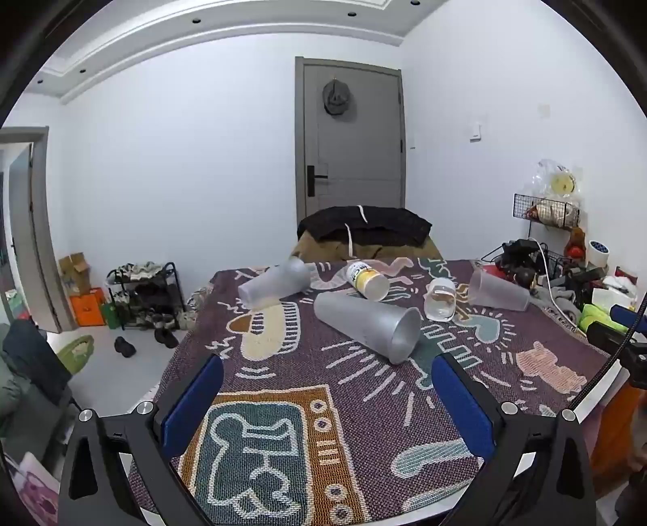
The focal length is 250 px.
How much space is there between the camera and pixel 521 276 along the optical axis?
0.508 meters

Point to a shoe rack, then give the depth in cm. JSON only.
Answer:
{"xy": [141, 291], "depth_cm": 157.1}

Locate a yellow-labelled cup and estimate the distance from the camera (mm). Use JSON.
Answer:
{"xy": [367, 278], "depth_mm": 526}

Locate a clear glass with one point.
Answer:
[440, 299]

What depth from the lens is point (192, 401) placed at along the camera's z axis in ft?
0.244

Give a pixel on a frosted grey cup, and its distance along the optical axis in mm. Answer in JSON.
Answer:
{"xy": [366, 325], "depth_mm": 357}

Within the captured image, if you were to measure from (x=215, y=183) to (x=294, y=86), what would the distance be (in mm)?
951

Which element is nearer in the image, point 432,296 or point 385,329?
point 385,329

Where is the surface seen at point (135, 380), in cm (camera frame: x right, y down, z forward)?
(-121.0, 63.0, 114.3)

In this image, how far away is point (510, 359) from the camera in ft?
1.018

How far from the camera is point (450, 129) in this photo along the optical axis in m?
1.181

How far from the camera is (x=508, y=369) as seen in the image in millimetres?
297

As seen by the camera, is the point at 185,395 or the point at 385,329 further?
the point at 385,329

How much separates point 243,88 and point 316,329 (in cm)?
188.3

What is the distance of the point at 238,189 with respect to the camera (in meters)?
1.662

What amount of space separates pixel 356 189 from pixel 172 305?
1.692m

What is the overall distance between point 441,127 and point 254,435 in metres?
1.751

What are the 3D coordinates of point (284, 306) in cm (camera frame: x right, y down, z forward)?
(-9.0, 5.3, 53.0)

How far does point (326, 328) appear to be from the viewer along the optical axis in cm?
44.8

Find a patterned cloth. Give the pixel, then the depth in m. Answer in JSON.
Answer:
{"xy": [316, 388], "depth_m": 0.306}

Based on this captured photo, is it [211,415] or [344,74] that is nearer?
[211,415]

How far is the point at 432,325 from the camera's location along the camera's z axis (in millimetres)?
444
